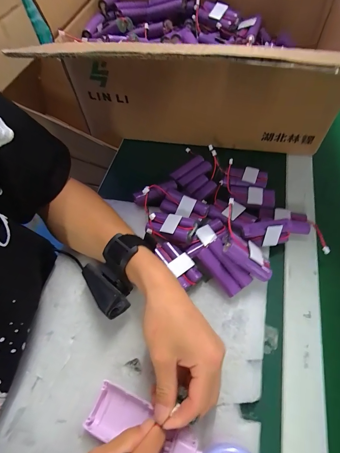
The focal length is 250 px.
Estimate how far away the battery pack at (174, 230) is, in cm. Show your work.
Edges: (146, 223), (194, 234)
True size ≈ 6.6 cm
Apparent size = sqrt((194 - 146)^2 + (234 - 223)^2) = 49 px
Distance = focal length * true size / apparent size = 250 * 6.6 / 49 = 33.7 cm
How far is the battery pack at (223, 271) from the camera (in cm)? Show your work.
Edges: (203, 247), (239, 291)
True size ≈ 7.0 cm
Apparent size = sqrt((239 - 203)^2 + (291 - 247)^2) = 57 px
Distance = focal length * true size / apparent size = 250 * 7.0 / 57 = 30.7 cm
